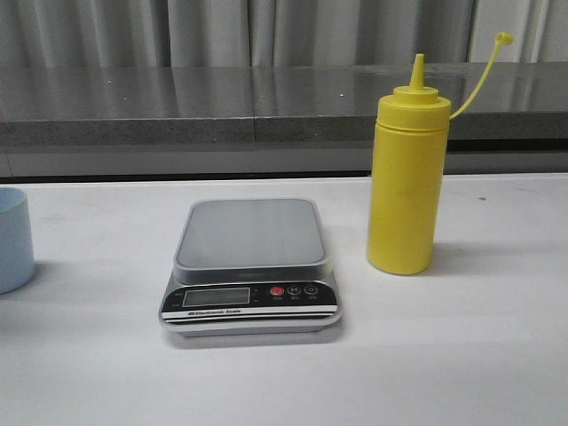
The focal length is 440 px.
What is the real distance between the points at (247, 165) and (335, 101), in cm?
68.6
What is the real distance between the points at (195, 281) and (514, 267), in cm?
30.8
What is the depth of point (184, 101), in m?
1.245
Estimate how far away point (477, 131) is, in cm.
63.5
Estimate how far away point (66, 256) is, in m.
0.465
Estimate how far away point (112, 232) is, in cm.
51.3
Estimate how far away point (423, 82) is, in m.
0.380
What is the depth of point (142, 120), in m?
0.625
